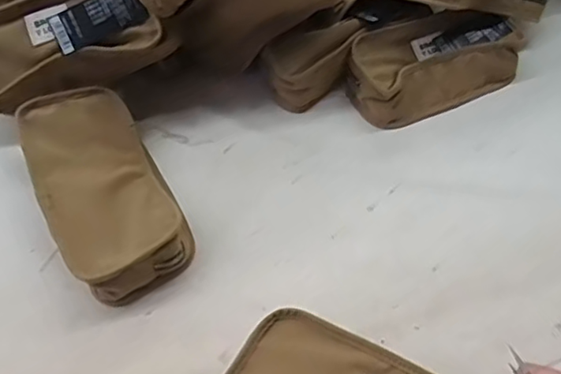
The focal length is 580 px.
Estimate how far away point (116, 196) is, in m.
0.454
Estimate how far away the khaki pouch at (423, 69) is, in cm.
61.0
